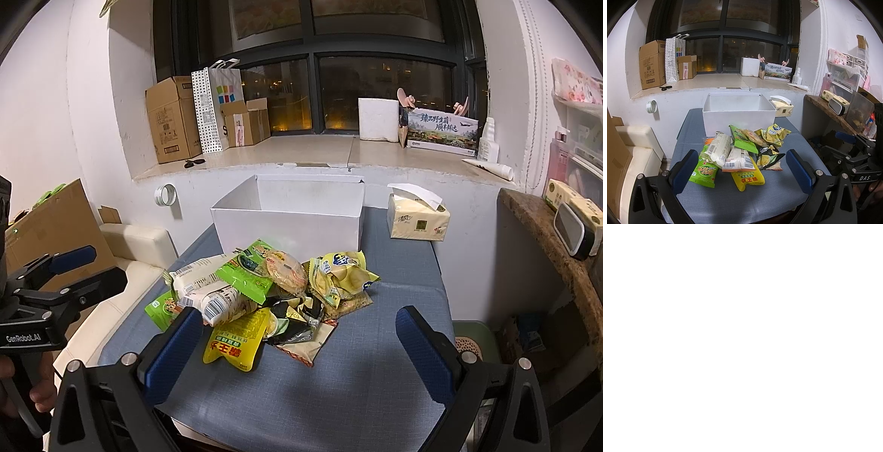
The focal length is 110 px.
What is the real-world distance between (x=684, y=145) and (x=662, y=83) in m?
0.646

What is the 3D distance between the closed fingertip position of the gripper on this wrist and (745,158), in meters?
0.130

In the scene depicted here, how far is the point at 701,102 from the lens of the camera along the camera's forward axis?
0.610 meters

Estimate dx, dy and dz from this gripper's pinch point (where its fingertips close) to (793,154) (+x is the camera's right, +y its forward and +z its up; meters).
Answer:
(0.051, -0.035, -0.001)

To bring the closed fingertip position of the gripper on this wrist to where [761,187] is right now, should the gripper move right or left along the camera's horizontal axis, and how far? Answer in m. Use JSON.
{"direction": "right", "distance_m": 0.054}

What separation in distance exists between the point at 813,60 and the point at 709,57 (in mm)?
998

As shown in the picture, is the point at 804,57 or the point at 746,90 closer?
the point at 746,90

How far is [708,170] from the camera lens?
26.0cm

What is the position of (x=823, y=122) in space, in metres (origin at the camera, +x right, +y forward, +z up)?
(0.968, 1.002, -0.035)

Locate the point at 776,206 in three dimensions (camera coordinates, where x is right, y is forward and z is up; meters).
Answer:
(0.091, 0.205, -0.238)

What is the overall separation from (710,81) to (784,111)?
547 millimetres

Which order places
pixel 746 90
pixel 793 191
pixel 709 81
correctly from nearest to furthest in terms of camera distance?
1. pixel 793 191
2. pixel 746 90
3. pixel 709 81

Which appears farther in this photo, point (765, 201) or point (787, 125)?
point (787, 125)

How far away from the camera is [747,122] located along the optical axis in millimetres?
418

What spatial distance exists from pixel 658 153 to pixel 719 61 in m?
1.064

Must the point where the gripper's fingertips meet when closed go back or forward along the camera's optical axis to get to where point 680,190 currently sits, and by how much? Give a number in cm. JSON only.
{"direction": "back", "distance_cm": 7.0}

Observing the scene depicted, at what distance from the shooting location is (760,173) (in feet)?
0.936

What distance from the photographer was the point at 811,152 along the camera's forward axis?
0.380 m

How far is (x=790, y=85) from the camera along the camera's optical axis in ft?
2.797

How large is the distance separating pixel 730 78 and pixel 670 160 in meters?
0.984

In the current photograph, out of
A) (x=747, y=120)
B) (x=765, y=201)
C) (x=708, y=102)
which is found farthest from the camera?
(x=708, y=102)

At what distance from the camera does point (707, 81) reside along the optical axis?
2.398ft

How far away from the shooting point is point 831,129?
1.015m

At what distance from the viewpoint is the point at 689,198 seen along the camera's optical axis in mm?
199

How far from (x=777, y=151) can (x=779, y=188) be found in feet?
0.402

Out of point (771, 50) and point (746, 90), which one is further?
point (771, 50)

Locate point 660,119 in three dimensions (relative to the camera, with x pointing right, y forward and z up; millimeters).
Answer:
(-603, 599, -6)
